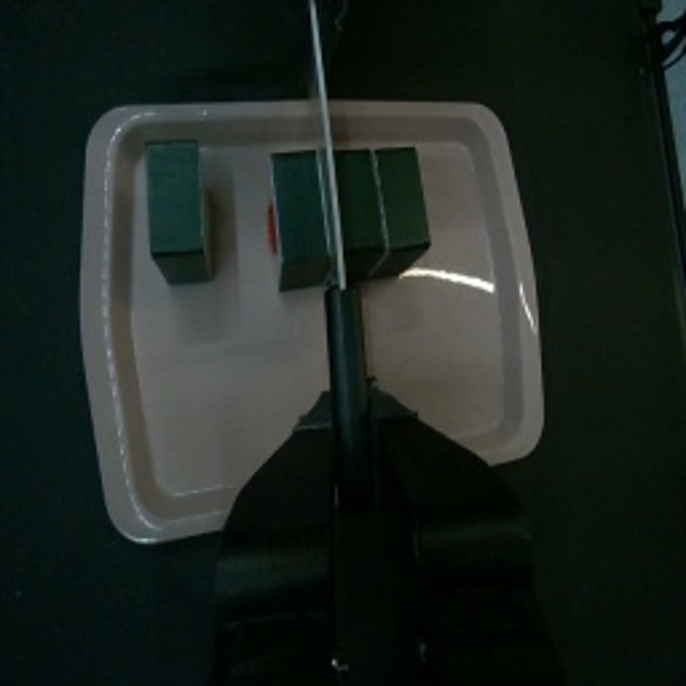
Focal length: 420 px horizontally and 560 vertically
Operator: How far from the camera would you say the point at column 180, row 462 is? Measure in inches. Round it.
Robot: 6in
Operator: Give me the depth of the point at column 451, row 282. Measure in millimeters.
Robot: 195mm
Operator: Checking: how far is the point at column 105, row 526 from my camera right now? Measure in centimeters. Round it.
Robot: 16cm
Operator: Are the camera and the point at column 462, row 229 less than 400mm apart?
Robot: yes
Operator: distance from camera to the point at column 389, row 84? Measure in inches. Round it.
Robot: 8in
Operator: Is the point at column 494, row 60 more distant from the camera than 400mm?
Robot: no
